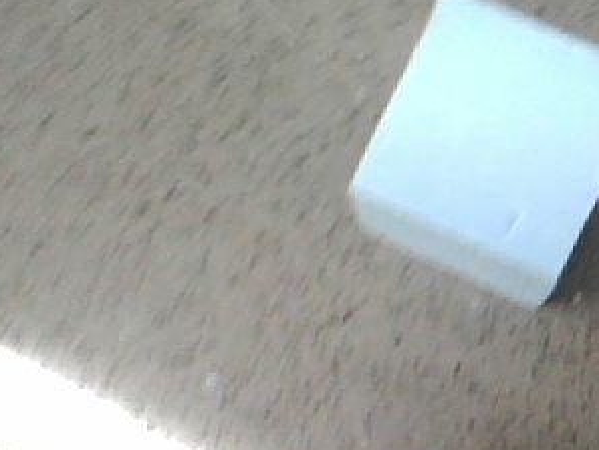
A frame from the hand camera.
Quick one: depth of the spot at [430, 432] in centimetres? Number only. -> 29.6
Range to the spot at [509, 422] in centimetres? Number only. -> 29.3
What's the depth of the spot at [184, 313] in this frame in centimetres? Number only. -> 31.3
